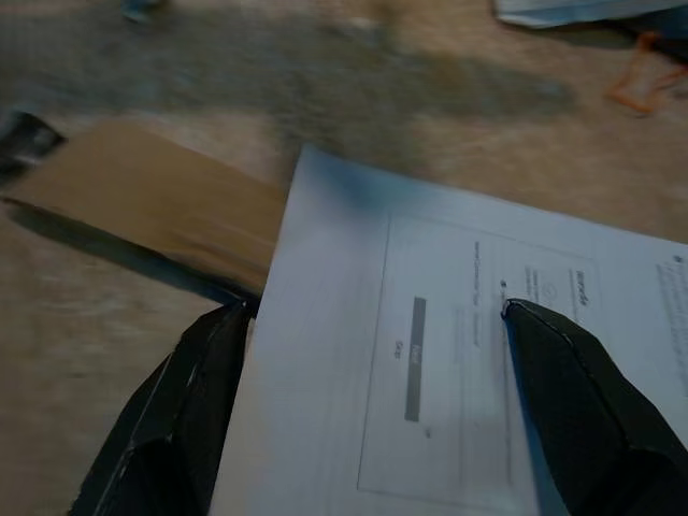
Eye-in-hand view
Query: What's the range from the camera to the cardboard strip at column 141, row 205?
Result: Approximately 11.4 centimetres.
